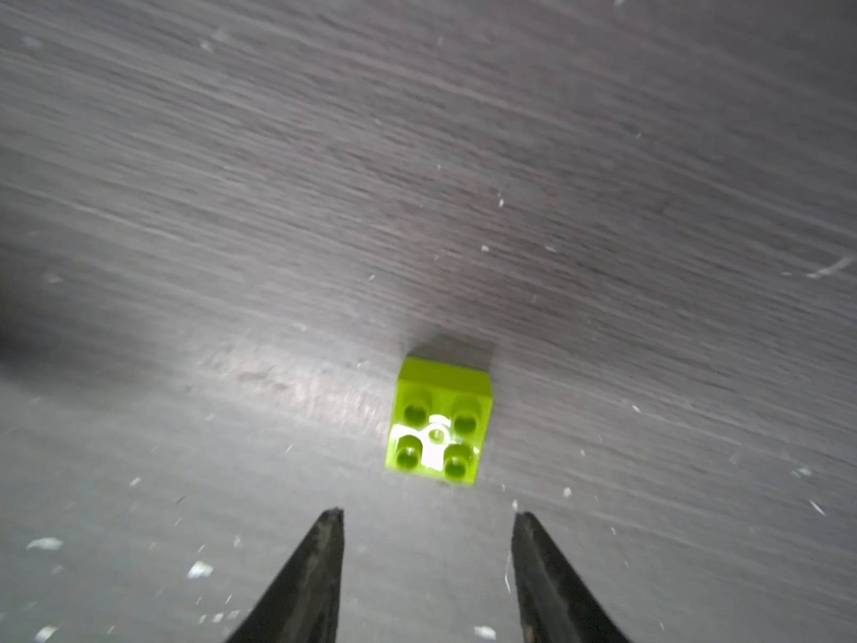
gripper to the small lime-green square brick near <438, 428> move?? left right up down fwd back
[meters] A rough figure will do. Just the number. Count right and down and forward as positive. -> (-0.01, -0.01, +0.03)
